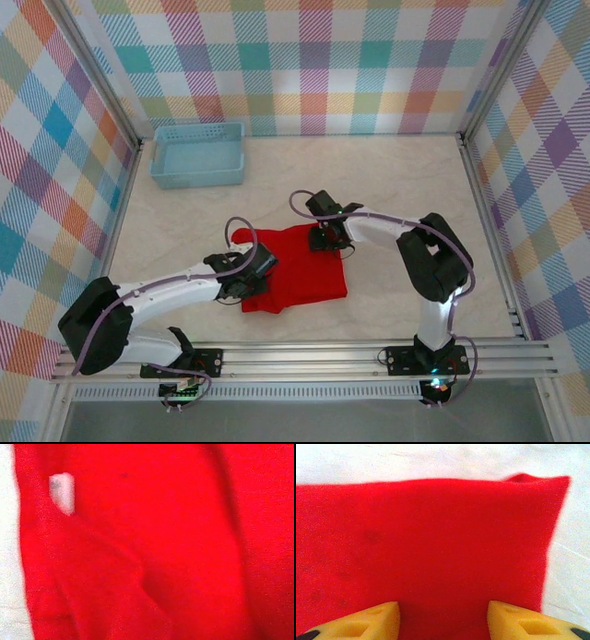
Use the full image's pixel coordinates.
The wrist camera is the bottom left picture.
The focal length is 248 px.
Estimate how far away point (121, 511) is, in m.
0.118
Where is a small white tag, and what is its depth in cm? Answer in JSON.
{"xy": [63, 492], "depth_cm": 11.5}
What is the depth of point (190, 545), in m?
0.119
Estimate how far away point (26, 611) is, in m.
0.120
